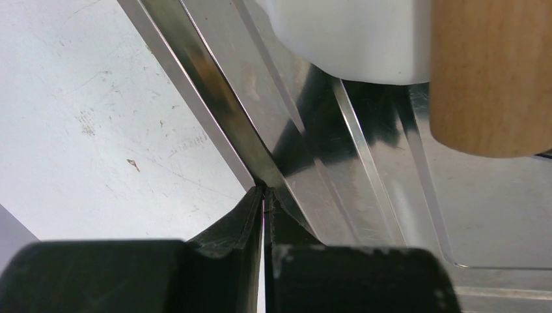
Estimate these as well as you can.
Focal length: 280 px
Query: Would pulling the wooden rolling pin at (491, 34) to the right bring it closer to the centre of the photo?
Result: no
Query: Splitting the image down the middle, would the left piece hold more or less of the wooden rolling pin at (491, 34) than the right piece?
Result: less
